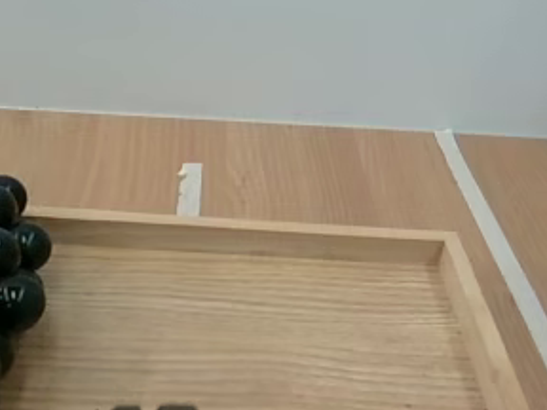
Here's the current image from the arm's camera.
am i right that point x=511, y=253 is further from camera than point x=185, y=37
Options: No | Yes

No

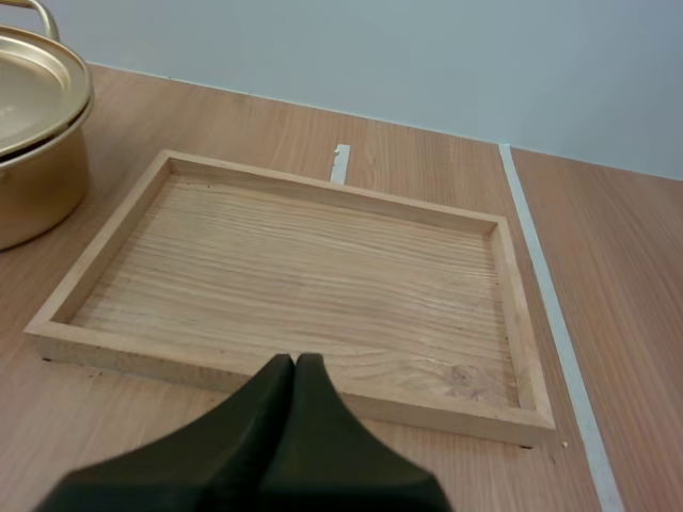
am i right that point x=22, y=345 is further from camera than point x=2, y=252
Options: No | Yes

No

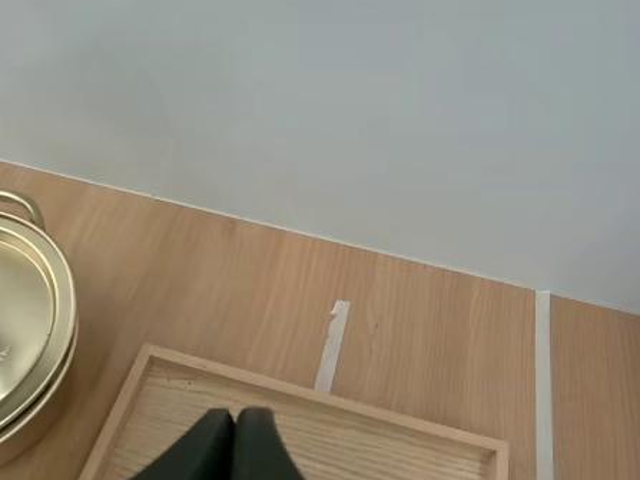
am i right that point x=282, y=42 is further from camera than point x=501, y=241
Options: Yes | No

No

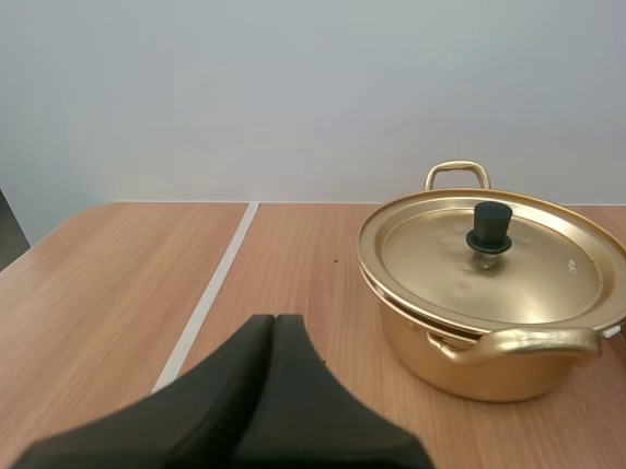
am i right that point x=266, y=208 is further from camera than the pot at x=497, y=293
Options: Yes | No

Yes

